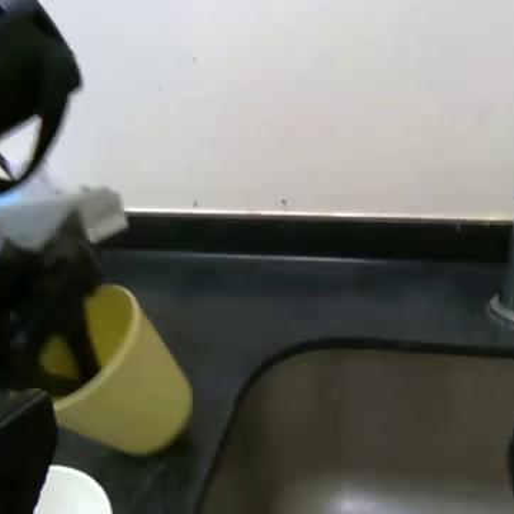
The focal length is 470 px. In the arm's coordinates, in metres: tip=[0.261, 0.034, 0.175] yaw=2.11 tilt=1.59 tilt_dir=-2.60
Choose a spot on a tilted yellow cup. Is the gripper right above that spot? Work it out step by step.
Tilted yellow cup: pixel (124, 374)
Where the gripper would land: below the image
Offset right in the image ≈ -0.092 m
Offset up in the image ≈ 0.115 m
Image right, in the arm's axes = (cos(yaw), sin(yaw)) = (cos(2.11), sin(2.11)) = (-0.513, 0.858)
Image up, in the arm's axes = (-sin(yaw), cos(yaw)) = (-0.858, -0.513)
Move = offset right × image right + offset up × image up = -0.092 × (-0.513, 0.858) + 0.115 × (-0.858, -0.513) = (-0.051, -0.138) m
New position = tip + move = (0.261, 0.034) + (-0.051, -0.138) = (0.210, -0.104) m
Length of the move = √((-0.051)² + (-0.138)²) = 0.147 m
Lined up (within 0.02 m)? 0.147 ≥ 0.02, so no
